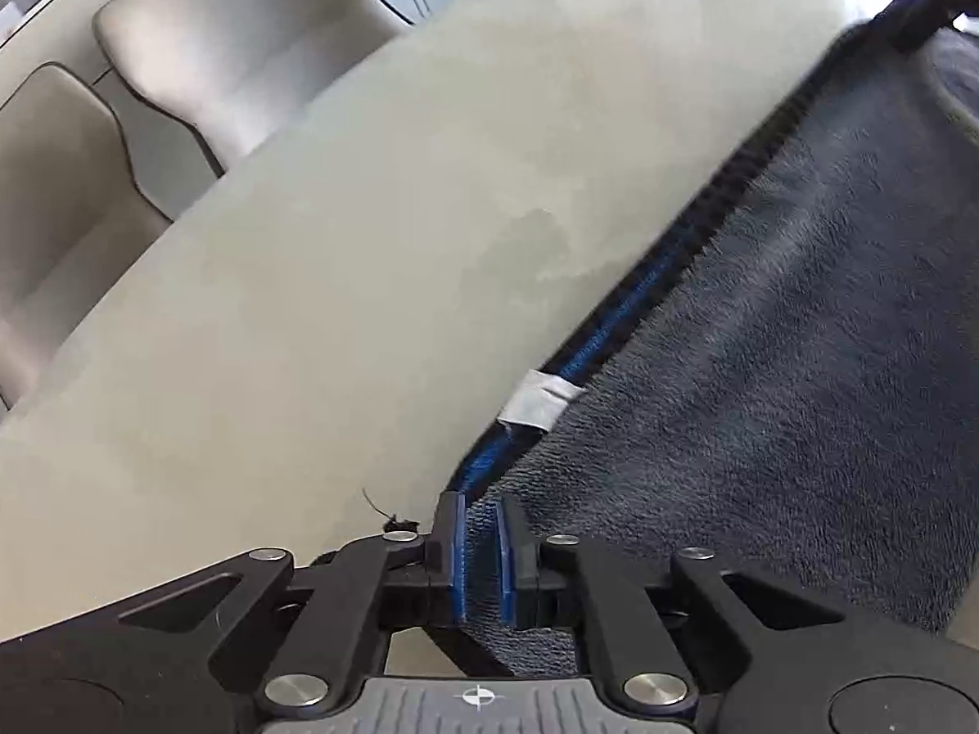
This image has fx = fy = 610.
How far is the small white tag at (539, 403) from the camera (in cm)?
20.7
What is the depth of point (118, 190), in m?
0.729
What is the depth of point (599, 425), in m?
0.181
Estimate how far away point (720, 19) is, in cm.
31.1
